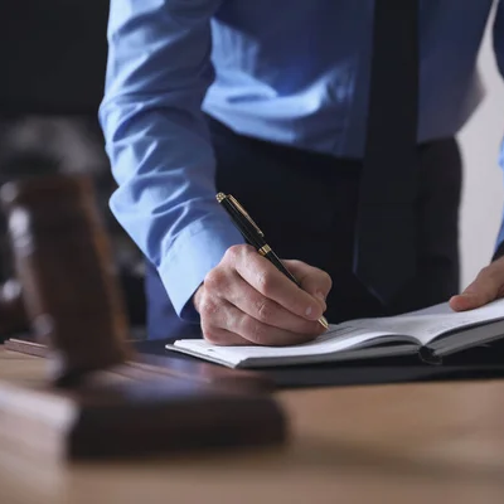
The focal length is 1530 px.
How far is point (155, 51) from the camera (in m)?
1.306
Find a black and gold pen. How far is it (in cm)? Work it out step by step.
Location: (256, 237)
Edges: (219, 193), (328, 328)
Size in pixels = √((328 − 219)² + (328 − 193)²) = 174 px
True size ≈ 13.0 cm
Distance = focal length × true size / size in pixels = 1530 × 13.0 / 174 = 114.3 cm
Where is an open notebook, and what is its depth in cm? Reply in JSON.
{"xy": [401, 333], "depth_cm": 105.9}
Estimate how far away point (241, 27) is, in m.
1.393
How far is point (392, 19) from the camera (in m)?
1.385
